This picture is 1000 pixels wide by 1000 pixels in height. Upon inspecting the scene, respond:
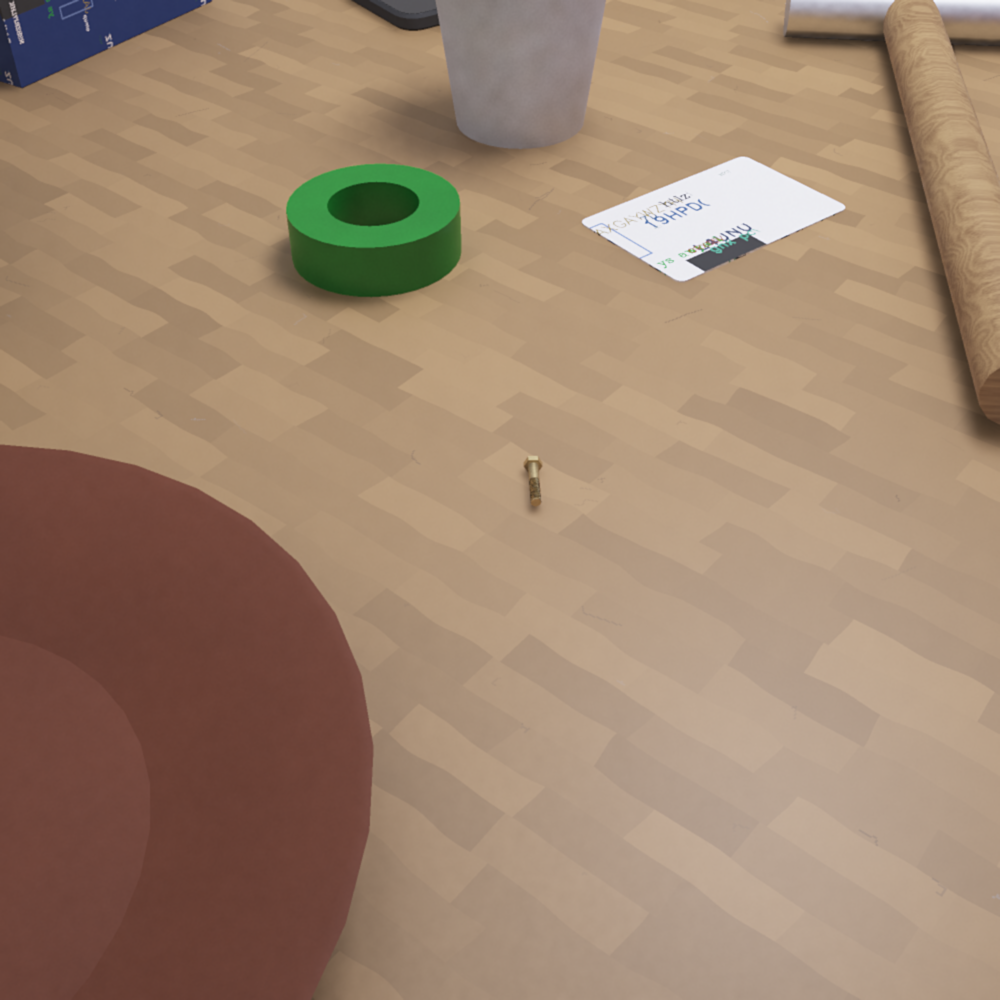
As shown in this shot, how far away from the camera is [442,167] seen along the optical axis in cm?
49.8

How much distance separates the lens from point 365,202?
453 millimetres

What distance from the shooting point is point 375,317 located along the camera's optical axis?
0.42 meters

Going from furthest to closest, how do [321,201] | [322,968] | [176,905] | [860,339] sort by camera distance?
[321,201]
[860,339]
[176,905]
[322,968]

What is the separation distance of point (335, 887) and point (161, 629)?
0.302 feet

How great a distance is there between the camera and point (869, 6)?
0.57 m

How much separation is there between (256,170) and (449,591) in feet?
0.81

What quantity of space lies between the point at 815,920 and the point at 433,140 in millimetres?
363

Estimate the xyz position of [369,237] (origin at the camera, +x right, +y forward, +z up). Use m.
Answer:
(-0.043, 0.419, 0.087)

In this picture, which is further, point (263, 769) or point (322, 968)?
point (263, 769)

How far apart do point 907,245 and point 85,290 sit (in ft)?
0.95

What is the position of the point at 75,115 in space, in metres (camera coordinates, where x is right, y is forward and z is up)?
(-0.181, 0.536, 0.164)

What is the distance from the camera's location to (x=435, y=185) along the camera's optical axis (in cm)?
44.6

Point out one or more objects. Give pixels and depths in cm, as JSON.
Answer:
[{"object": "bolt", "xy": [534, 480], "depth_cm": 34.8}, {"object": "card", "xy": [712, 218], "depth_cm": 46.4}]

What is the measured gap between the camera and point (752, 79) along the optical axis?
1.837ft

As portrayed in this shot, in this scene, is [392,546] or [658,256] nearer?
[392,546]

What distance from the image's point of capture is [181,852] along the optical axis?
0.26 m

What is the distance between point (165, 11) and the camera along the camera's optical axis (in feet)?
2.00
